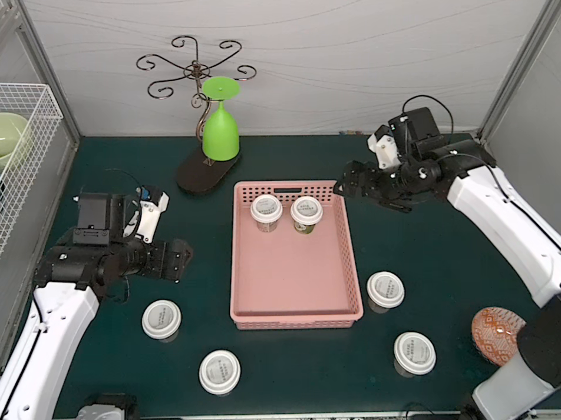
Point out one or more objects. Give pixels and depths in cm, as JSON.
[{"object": "yogurt cup", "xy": [267, 209], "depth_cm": 99.2}, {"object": "yogurt cup", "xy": [306, 210], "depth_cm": 99.7}, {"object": "green upturned goblet", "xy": [218, 146], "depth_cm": 93.2}, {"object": "yogurt cup", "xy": [219, 372], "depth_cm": 76.5}]
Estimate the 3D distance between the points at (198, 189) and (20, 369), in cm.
68.1
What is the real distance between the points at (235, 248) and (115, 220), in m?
0.342
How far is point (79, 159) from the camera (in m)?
1.207
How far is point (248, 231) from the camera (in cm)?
102.4
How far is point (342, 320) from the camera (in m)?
0.849
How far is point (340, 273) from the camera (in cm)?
95.8
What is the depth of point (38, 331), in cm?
46.5
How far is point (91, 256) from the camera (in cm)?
53.5
